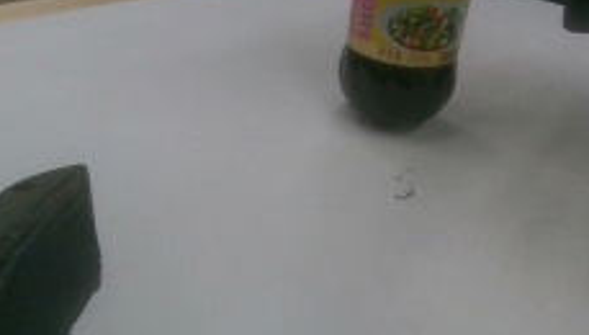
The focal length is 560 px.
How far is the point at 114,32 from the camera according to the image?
1.309 feet

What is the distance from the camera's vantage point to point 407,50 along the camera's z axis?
28.5 cm

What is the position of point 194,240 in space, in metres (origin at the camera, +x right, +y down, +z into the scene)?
(-0.041, 0.030, 0.228)

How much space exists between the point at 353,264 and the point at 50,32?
0.935 ft

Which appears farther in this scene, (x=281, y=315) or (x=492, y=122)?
(x=492, y=122)

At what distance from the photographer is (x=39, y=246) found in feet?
0.24

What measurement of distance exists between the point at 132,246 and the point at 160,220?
0.061 ft

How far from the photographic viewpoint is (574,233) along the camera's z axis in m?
0.26

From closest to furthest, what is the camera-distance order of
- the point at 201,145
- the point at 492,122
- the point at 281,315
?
the point at 281,315, the point at 201,145, the point at 492,122

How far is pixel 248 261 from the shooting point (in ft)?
0.73

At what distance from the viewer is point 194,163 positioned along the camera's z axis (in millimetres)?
274

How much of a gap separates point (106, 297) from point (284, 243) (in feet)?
0.24

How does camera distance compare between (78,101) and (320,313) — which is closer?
(320,313)

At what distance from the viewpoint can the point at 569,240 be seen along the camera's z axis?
253 millimetres

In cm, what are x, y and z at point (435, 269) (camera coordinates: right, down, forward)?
(5.8, 4.1, 22.9)

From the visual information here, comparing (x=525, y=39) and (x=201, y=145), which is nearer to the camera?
(x=201, y=145)

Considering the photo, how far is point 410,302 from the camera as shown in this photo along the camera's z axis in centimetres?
21.2

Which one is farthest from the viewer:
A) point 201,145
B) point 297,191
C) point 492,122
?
point 492,122

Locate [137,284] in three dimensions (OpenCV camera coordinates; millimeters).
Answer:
(-58, 43, 206)

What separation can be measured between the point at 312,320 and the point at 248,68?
0.698 ft

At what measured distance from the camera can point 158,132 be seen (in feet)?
0.97

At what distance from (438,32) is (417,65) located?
0.02 metres

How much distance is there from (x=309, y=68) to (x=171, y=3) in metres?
0.15
